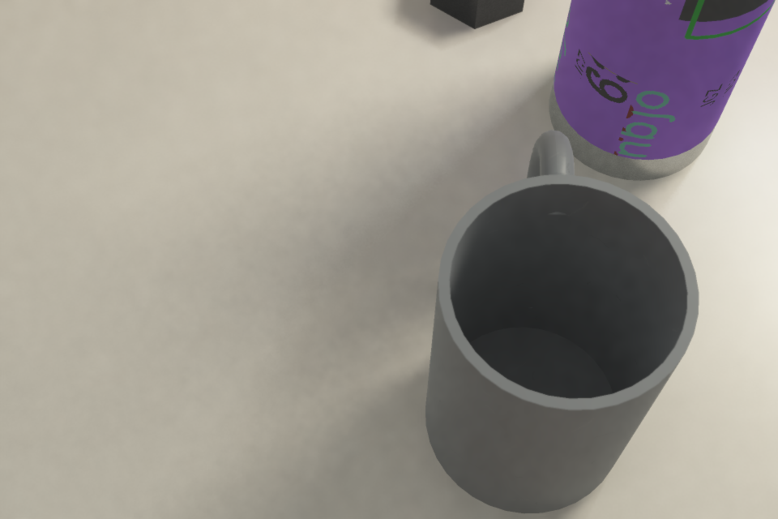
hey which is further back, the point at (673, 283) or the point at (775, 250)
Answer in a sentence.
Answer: The point at (775, 250), it's more distant.
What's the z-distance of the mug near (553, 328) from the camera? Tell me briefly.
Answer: Roughly 391 mm.
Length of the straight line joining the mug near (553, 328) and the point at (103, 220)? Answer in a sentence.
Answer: They're about 171 mm apart.
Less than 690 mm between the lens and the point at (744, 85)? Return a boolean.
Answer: True
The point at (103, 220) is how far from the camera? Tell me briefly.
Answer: Around 418 mm.
